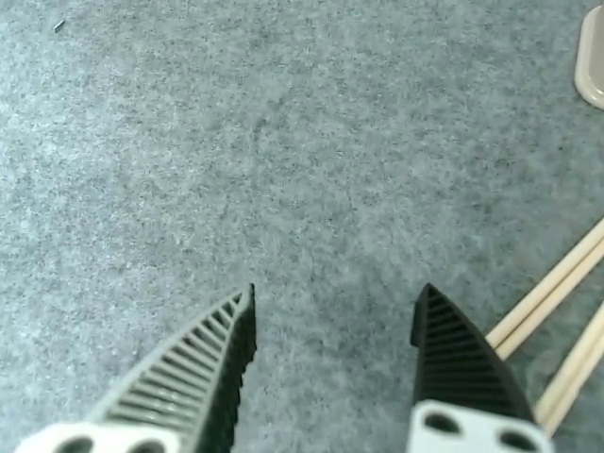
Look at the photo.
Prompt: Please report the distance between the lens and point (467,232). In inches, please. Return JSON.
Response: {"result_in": 7}

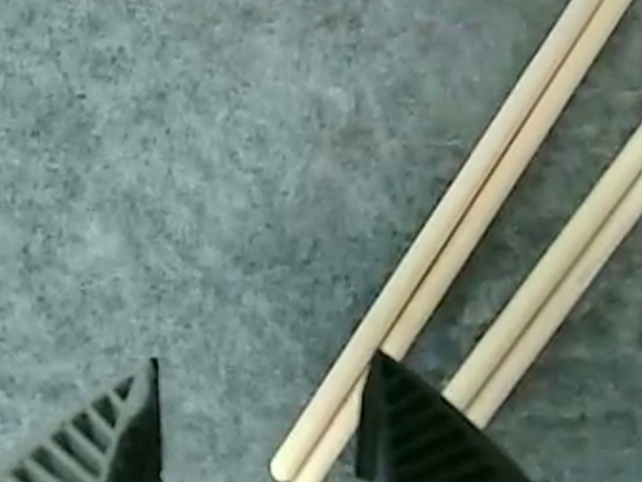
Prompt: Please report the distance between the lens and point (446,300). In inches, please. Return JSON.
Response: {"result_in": 7}

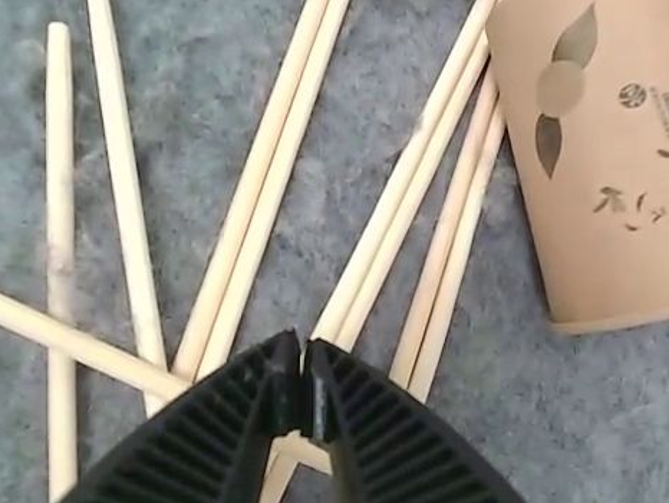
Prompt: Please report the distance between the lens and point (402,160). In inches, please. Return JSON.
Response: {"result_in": 7}

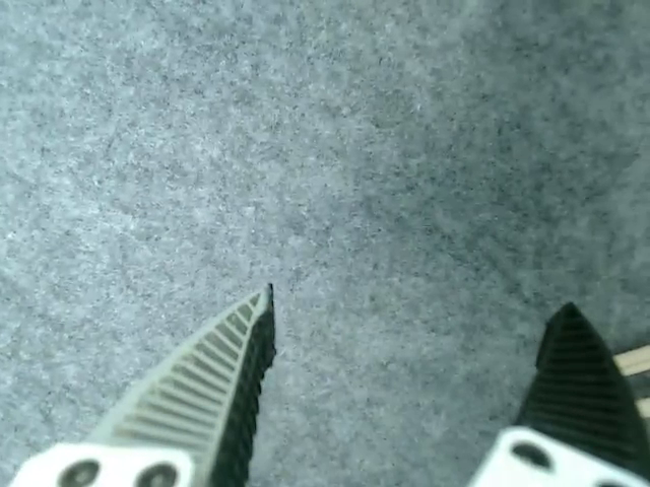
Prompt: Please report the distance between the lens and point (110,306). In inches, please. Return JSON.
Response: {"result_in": 7}

